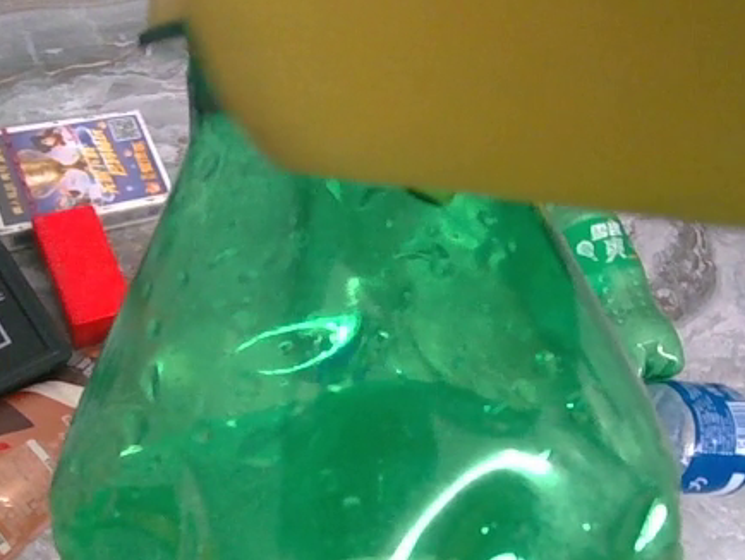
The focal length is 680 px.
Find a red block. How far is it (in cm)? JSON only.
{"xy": [88, 279], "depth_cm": 31.1}
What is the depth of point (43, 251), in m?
0.31
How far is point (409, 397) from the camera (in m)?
0.06
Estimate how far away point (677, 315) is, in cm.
46.8
